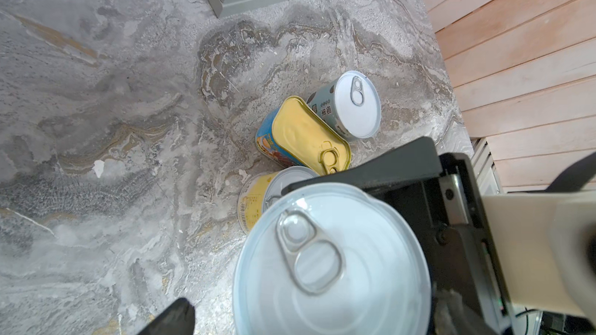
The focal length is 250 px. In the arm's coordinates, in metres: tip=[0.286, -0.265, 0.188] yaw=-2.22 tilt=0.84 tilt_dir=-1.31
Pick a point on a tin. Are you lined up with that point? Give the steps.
Tin: at (346, 103)
Where the gripper would land, going straight down: (310, 310)
Error right in the image ≈ 0.126 m
Error up in the image ≈ 0.146 m
Image right, in the arm's axes = (cos(yaw), sin(yaw)) = (cos(-2.22), sin(-2.22)) = (-0.605, -0.797)
Image up, in the arm's axes = (-sin(yaw), cos(yaw)) = (0.797, -0.605)
Move = error right × image right + error up × image up = 0.126 × (-0.605, -0.797) + 0.146 × (0.797, -0.605) = (0.040, -0.189) m
Goal = tip + move = (0.286, -0.265) + (0.040, -0.189) = (0.326, -0.454) m
Distance to move = √(0.040² + (-0.189)²) = 0.193 m
Lined up (within 0.02 m)? 0.193 ≥ 0.02, so no
